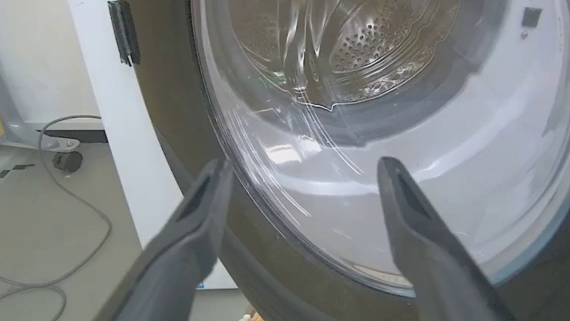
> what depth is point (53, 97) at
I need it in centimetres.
Approximately 100.6 centimetres.
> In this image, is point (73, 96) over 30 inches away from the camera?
Yes.
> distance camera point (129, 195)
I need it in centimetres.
Approximately 52.4 centimetres.
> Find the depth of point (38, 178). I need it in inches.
Approximately 38.4 inches.
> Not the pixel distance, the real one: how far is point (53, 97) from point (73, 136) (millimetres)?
Approximately 116 millimetres.
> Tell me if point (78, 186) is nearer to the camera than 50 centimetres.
No.
